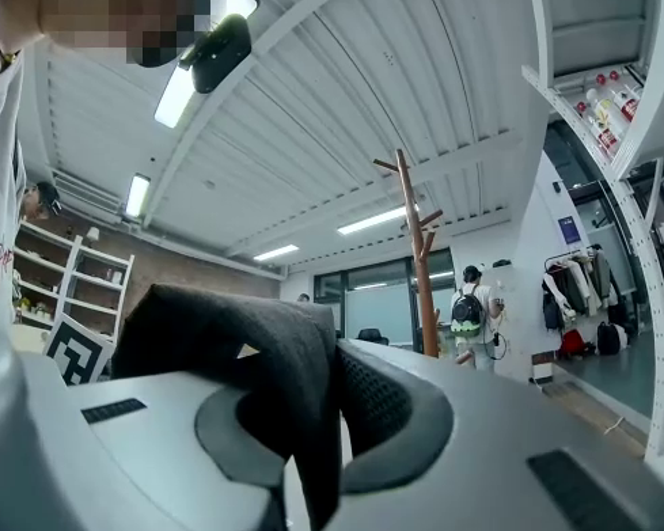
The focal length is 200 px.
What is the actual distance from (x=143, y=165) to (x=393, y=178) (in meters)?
3.306

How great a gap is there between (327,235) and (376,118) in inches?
104.58

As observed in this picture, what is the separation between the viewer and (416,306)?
4.114 metres

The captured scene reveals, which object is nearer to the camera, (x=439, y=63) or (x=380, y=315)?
(x=439, y=63)

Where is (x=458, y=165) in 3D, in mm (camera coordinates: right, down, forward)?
(1411, -1071, 1888)

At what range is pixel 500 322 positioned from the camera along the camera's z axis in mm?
2440

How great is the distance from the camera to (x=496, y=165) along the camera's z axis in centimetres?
206.0

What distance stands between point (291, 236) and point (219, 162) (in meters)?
2.213

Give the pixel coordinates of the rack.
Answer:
[414,254]

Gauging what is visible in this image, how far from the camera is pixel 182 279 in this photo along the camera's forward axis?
3840 mm

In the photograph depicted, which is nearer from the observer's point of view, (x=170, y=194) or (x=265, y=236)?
(x=170, y=194)

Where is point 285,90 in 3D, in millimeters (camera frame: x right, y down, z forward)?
(-396, -1489, 1353)

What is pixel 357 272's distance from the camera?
5.126 metres

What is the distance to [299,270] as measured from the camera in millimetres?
5687

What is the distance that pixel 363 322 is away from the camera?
4768 mm

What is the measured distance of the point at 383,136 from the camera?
1.827 meters

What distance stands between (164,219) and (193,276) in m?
1.375

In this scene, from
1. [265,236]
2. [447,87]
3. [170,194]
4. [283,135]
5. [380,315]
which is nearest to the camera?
[447,87]
